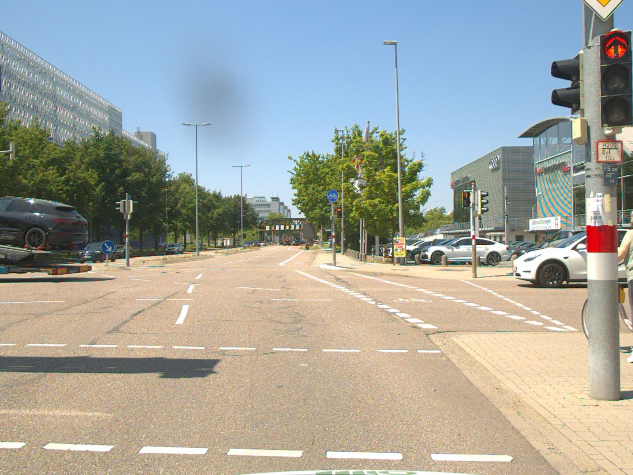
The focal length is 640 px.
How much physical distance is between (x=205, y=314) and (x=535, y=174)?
56976 mm

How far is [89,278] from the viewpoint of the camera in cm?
2348

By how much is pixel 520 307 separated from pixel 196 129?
41618 mm

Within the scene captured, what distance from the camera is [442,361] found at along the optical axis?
7.73 m

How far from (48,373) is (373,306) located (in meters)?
7.57

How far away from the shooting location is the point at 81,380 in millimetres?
6573

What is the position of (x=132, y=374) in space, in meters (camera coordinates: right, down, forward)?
(-1.97, 1.40, 6.92)

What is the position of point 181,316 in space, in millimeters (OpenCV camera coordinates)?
(-2478, 1385, 11819)

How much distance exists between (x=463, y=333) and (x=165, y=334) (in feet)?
14.8

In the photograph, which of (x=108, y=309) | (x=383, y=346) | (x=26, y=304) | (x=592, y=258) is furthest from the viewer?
(x=26, y=304)

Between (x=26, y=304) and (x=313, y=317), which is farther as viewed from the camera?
(x=26, y=304)

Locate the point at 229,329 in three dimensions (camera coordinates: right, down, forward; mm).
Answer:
(-1372, 1393, 10151)

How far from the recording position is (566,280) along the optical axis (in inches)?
707

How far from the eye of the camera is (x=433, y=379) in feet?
22.2

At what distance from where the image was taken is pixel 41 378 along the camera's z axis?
6.72 metres

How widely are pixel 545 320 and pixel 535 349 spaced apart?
302 centimetres

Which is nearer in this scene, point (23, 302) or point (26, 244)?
point (23, 302)

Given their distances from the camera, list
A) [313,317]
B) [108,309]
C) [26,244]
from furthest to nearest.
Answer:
[26,244] → [108,309] → [313,317]

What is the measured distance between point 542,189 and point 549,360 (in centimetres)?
5706

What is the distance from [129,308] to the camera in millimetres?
13153

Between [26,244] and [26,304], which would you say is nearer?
[26,304]

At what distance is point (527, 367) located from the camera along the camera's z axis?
729 cm

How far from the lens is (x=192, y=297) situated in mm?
15376
